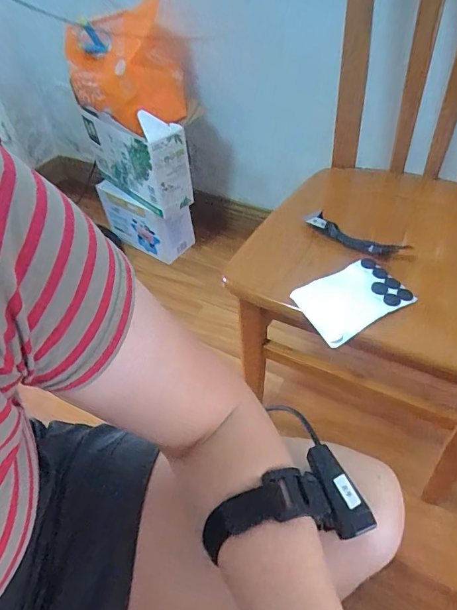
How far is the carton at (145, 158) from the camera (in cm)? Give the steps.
Endpoints: (80, 108), (191, 204)
Actual size: about 40.9 cm
Apparent size = sqrt((191 - 80)^2 + (204 - 108)^2) = 147 px
Focal length: about 420 px
Distance from the camera = focal length * actual size / apparent size = 420 * 40.9 / 147 = 116.9 cm
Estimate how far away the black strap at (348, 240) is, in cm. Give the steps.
Endpoints: (306, 219), (396, 254)
Actual size: about 14.9 cm
Apparent size = sqrt((396 - 306)^2 + (254 - 219)^2) = 97 px
Distance from the camera = focal length * actual size / apparent size = 420 * 14.9 / 97 = 64.5 cm
